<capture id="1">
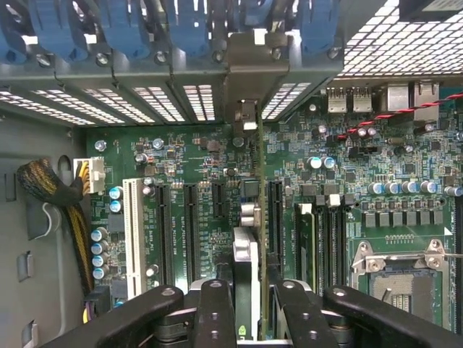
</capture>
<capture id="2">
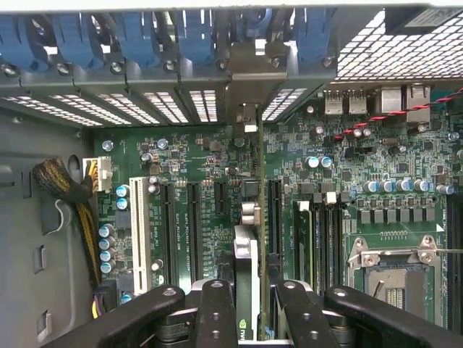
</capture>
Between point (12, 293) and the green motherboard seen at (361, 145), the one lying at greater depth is the green motherboard seen at (361, 145).
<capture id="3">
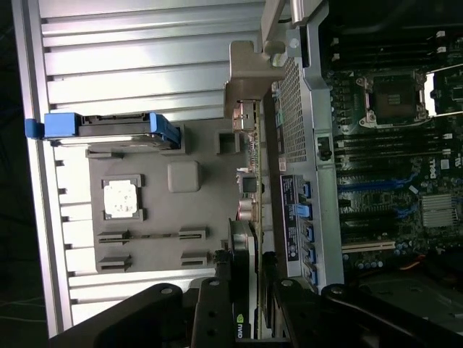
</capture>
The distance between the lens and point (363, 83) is 38.9 cm.
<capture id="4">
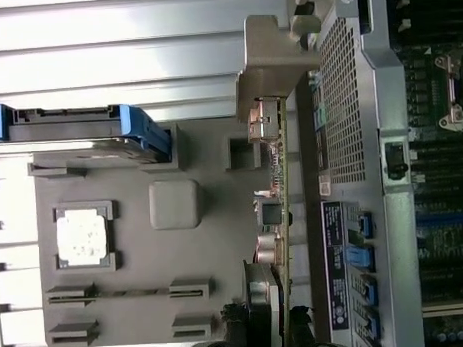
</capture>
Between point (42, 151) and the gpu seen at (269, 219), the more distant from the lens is point (42, 151).
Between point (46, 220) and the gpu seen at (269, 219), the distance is 29.1 cm.
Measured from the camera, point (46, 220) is 37.2 cm away.
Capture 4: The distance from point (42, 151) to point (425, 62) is 32.7 cm.
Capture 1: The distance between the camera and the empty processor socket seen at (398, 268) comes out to 21.5 cm.
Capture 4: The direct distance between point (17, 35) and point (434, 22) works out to 39.2 cm.
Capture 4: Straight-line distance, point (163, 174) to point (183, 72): 10.0 cm.
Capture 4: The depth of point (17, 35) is 39.4 cm.
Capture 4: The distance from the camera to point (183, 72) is 38.6 cm.
